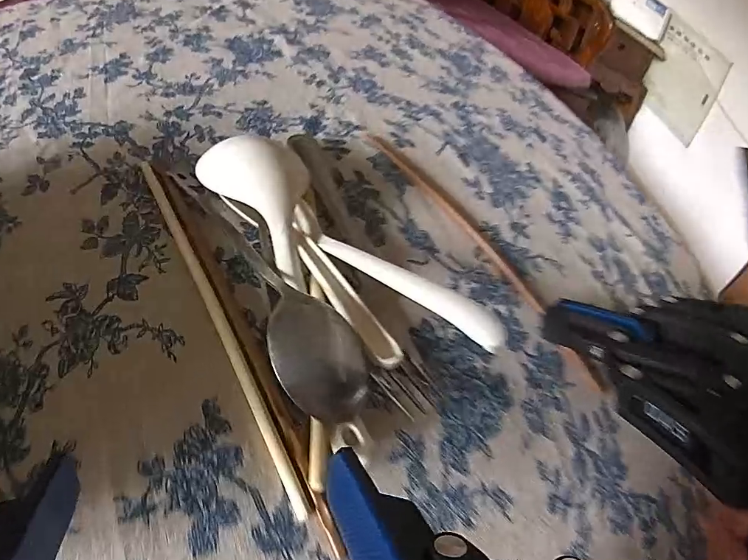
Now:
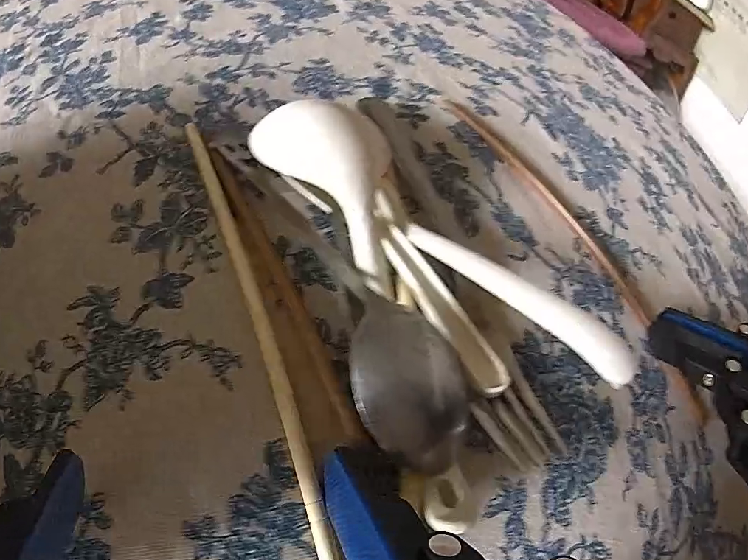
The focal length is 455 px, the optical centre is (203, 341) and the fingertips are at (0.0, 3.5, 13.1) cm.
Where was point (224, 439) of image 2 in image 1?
[170, 398]
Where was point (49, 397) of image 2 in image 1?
[30, 368]
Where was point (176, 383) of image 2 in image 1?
[133, 356]
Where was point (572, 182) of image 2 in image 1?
[478, 201]
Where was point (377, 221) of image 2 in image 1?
[295, 233]
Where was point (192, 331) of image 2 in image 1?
[145, 318]
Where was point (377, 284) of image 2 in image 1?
[293, 282]
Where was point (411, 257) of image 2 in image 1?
[322, 261]
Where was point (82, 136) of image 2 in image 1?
[57, 162]
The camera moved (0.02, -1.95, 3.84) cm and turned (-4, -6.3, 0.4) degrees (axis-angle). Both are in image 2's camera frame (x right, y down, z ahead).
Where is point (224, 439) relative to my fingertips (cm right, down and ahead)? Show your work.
Same point in image 1: (170, 398)
Lens distortion: small
Without the rotation = (170, 398) rotated by (4, 6.3, -0.4) degrees = (220, 366)
Parallax in y = 366 - 439 = -73 px
Pixels from centre = 366 - 341 = 25 px
Depth = (focal length * move down - pixels from centre * move ahead) / parallax = (455 * (-1.95) - 25 * 3.84) / (-73) = (-887.25 - 96) / (-73) = -983.25 / (-73) = 13.5 cm
Right of the camera = (x - centre x) * depth / focal length = (224 - 203) * 13.5 / 455 = 0.6 cm
Down from the camera = (y - centre y) * depth / focal length = (439 - 341) * 13.5 / 455 = 2.9 cm
Offset = (right, down, depth) - fingertips = (0.6, 2.9, 13.5) - (0.0, 3.5, 13.1) = (0.6, -0.6, 0.4) cm
Between the fingers? maybe
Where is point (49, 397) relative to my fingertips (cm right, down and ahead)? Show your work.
Same point in image 1: (30, 368)
Lens distortion: small
Without the rotation = (30, 368) rotated by (4, 6.3, -0.4) degrees = (86, 337)
Parallax in y = 337 - 397 = -60 px
Pixels from centre = 337 - 341 = -4 px
Depth = (focal length * move down - pixels from centre * move ahead) / parallax = (455 * (-1.95) - (-4) * 3.84) / (-60) = (-887.25 - (-15.36)) / (-60) = -871.89 / (-60) = 14.5 cm
Right of the camera ≈ -5.1 cm
Down from the camera ≈ 1.9 cm
Offset = (right, down, depth) - fingertips = (-5.1, 1.9, 14.5) - (0.0, 3.5, 13.1) = (-5.1, -1.6, 1.4) cm
Between the fingers? no
